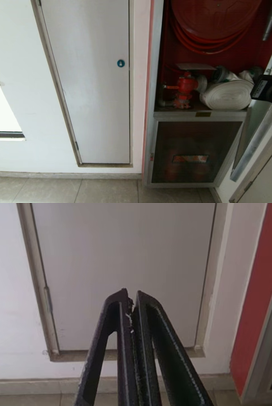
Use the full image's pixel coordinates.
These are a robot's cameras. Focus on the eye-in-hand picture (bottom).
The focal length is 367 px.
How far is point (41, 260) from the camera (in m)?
1.122
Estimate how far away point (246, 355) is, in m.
1.145
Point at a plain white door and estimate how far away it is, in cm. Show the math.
Pixel: (126, 225)
Edge pixels: (37, 232), (211, 232)
Apparent size = 211 - 37 = 174 px
Actual size: about 50.1 cm
Depth = focal length * actual size / apparent size = 367 * 50.1 / 174 = 105.7 cm
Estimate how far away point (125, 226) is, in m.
1.042
